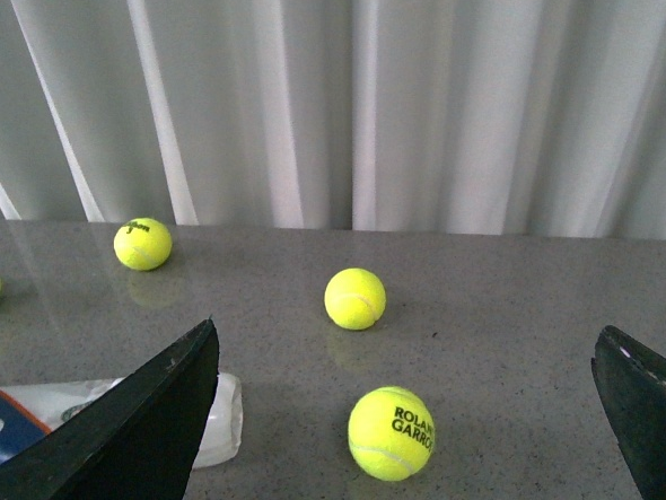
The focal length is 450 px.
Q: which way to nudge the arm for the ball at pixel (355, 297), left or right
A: left
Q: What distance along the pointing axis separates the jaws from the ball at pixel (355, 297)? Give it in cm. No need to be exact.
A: 31 centimetres
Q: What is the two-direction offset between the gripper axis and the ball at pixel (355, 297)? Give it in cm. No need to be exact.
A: left by 2 centimetres and down by 23 centimetres
